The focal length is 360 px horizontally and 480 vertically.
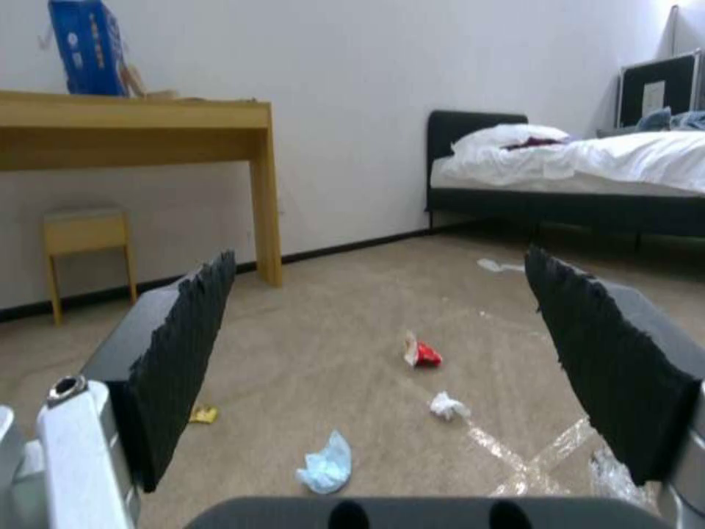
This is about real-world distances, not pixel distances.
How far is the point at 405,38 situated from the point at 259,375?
2485 millimetres

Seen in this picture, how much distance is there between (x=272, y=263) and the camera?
2085 millimetres

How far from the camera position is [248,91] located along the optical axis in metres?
2.309

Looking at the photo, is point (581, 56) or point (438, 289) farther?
point (581, 56)

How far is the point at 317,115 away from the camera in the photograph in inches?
101.32

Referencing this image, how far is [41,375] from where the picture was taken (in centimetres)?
126.3

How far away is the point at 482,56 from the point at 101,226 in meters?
3.250

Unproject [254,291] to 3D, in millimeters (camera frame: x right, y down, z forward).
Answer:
(-569, 114, 2038)

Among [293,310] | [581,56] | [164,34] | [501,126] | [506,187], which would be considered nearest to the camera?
[293,310]

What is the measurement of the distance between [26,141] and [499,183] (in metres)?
2.734

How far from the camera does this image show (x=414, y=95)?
9.907 feet

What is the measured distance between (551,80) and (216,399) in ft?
14.141

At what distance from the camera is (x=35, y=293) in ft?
6.030

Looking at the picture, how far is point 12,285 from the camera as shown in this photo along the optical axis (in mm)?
1791

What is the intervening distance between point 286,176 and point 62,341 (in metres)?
1.423

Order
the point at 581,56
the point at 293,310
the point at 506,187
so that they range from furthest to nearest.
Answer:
the point at 581,56, the point at 506,187, the point at 293,310

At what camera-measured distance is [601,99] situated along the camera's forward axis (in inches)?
179.87

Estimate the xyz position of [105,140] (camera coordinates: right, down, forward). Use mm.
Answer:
(-1270, -474, 1814)

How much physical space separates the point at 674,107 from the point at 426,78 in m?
3.409

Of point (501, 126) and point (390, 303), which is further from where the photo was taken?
point (501, 126)

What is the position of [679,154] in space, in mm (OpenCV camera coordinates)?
(1566, -397, 1730)

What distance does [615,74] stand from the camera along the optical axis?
4.688 meters

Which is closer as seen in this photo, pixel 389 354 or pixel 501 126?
pixel 389 354
